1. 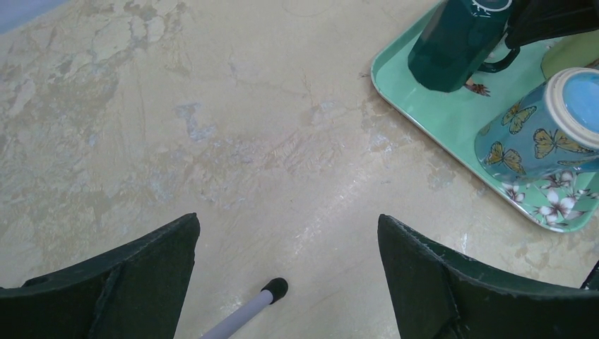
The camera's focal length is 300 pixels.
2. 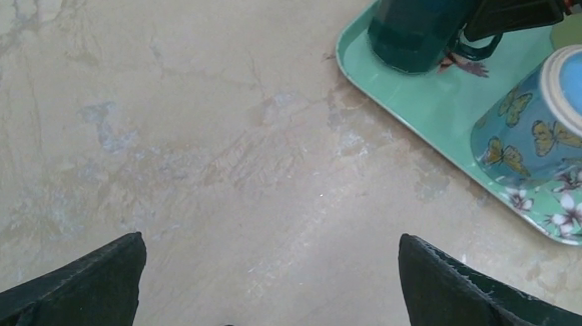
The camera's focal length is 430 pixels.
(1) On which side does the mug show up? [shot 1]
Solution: Right.
